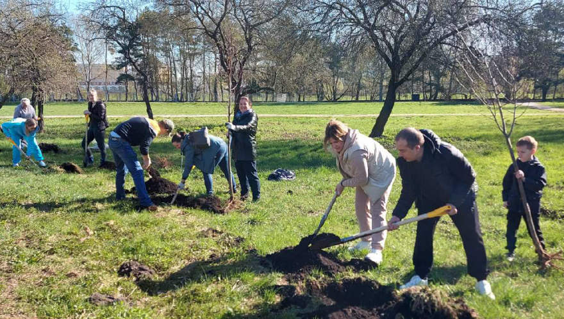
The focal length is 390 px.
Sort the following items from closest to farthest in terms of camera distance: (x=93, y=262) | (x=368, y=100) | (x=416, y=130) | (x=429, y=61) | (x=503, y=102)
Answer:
(x=416, y=130), (x=93, y=262), (x=503, y=102), (x=429, y=61), (x=368, y=100)

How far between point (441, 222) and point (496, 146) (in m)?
8.37

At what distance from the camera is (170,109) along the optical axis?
109 ft

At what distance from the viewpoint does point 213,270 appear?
4.34 meters

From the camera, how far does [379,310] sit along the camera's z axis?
3396 millimetres

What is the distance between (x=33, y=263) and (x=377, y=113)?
1030 inches

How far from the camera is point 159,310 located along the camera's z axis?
3.62 metres

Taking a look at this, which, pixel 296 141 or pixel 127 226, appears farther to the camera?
pixel 296 141

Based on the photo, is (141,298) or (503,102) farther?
(503,102)

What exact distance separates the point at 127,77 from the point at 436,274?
149ft

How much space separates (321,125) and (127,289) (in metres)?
16.3

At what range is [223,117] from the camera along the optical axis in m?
23.3

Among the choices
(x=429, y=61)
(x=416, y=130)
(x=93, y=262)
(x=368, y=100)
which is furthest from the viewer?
(x=368, y=100)

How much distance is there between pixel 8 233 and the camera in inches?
200

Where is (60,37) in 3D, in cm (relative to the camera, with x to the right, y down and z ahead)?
(-863, -476, 1504)

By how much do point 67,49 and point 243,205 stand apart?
1254 centimetres

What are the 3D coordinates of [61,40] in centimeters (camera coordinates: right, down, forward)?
(-863, -465, 1508)

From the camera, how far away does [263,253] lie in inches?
188

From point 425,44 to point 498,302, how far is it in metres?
9.65

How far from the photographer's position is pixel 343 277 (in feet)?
13.5

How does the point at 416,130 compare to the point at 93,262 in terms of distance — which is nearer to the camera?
the point at 416,130

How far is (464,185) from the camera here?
11.2ft

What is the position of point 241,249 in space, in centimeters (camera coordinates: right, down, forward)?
(-52, 114, 489)
